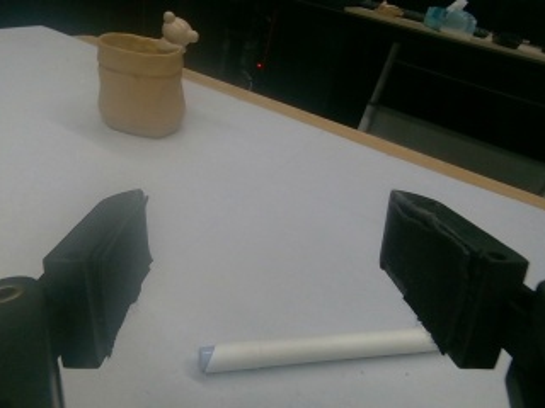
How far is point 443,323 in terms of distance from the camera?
80 millimetres

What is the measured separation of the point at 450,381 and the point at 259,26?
204.4 cm

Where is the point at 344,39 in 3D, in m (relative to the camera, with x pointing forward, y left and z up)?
(1.548, -0.292, 0.674)

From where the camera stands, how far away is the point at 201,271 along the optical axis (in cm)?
22.2

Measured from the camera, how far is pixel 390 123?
1.656 m

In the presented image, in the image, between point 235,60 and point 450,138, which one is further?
point 235,60

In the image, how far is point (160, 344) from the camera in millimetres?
176

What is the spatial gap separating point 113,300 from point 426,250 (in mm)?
68

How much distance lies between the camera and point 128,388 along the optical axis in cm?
15.5

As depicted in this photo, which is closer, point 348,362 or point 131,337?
point 131,337

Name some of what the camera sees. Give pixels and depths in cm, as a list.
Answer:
- white stick (319, 351): 18.7 cm

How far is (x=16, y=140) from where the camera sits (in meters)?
0.293

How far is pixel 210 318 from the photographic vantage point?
0.196m

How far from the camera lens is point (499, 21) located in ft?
4.507

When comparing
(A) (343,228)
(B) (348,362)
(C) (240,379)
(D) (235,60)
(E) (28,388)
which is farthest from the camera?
(D) (235,60)

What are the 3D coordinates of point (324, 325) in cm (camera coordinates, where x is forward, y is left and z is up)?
(21.1, -2.8, -6.8)

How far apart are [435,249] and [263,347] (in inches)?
4.61

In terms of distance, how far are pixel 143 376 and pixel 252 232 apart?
0.127 m
